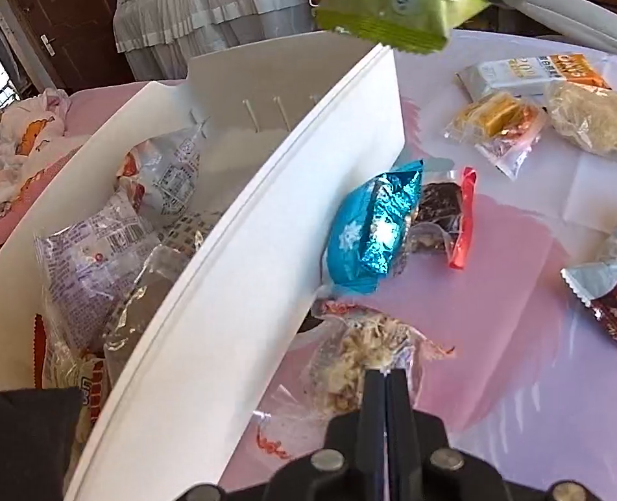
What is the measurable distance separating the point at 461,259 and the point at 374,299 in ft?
0.16

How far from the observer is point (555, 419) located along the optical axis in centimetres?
13.2

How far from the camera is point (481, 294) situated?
0.602 ft

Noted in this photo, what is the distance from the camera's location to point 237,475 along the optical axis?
169 mm

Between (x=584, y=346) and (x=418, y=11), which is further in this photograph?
(x=584, y=346)

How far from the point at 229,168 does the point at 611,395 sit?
321 millimetres

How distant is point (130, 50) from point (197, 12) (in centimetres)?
89.4

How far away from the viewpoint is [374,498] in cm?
6.4

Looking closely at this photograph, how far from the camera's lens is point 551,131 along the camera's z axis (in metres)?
0.24

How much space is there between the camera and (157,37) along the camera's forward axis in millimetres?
1741

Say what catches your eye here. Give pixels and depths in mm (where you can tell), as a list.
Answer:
- blue packet (374, 232): 184 mm
- box wall (276, 232): 170 mm
- clear nut snack packet (344, 369)

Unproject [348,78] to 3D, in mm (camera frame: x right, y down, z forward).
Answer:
(17, -86, 186)

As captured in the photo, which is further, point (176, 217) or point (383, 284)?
point (176, 217)

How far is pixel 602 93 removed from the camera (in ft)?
0.68

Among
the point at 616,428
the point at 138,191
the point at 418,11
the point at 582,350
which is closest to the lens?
the point at 418,11

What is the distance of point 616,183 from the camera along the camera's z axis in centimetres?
19.2

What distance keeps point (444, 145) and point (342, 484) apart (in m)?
0.25

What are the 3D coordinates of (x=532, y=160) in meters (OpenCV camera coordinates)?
(0.145, -0.063, 0.228)
